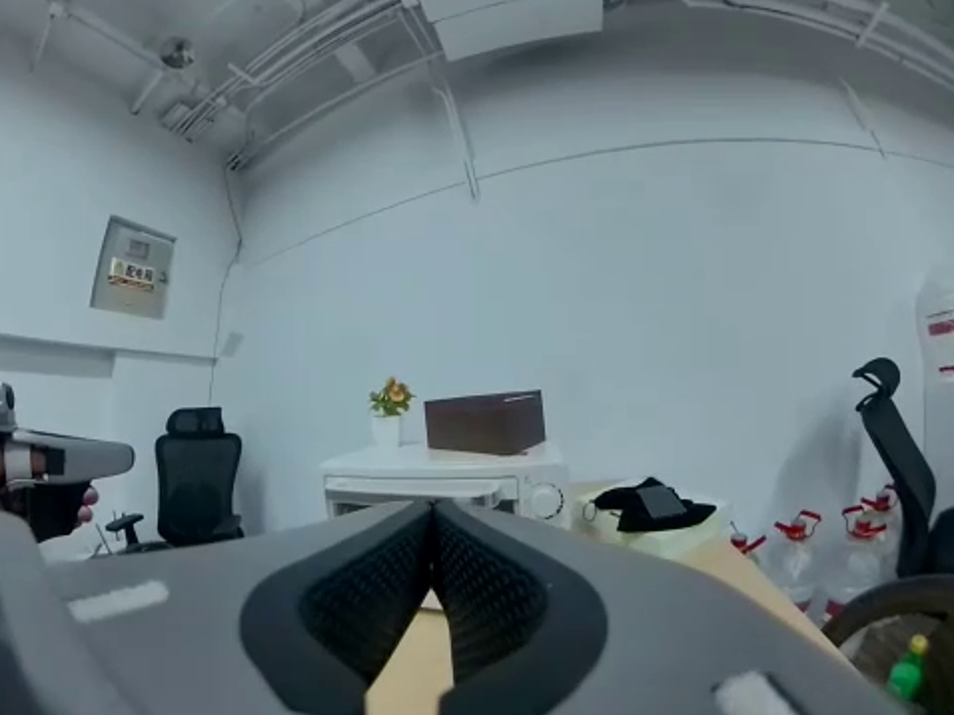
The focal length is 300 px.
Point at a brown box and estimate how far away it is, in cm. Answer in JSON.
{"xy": [505, 422], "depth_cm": 46.5}
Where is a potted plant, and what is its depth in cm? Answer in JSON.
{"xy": [394, 398], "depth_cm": 64.9}
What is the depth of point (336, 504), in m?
0.497
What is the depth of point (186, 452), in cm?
129.4
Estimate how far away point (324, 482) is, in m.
0.498
